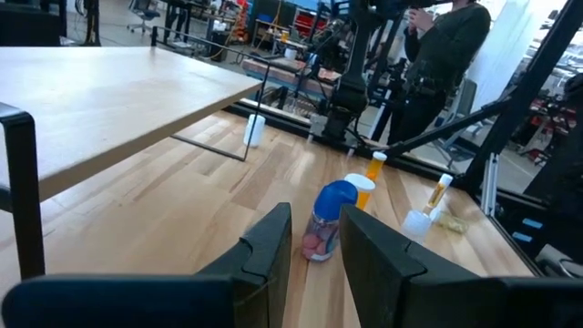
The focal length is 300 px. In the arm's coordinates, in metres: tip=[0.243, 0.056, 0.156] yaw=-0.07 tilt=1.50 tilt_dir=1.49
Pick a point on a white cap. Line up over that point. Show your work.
White cap: at (367, 187)
Going straight down, the gripper lands: below the picture
Error right in the picture ~ 0.129 m
Error up in the picture ~ 0.288 m
Picture right, in the arm's axes = (cos(yaw), sin(yaw)) = (cos(-0.07), sin(-0.07)) = (0.998, -0.070)
Picture up, in the arm's axes = (-sin(yaw), cos(yaw)) = (0.070, 0.998)
Move = error right * picture right + error up * picture up = 0.129 * (0.998, -0.070) + 0.288 * (0.070, 0.998) = (0.149, 0.278) m
Target = tip + move = (0.243, 0.056) + (0.149, 0.278) = (0.392, 0.334) m
Distance to move = sqrt(0.149**2 + 0.278**2) = 0.315 m
Already lined up (within 0.02 m)? 0.315 >= 0.02, so no
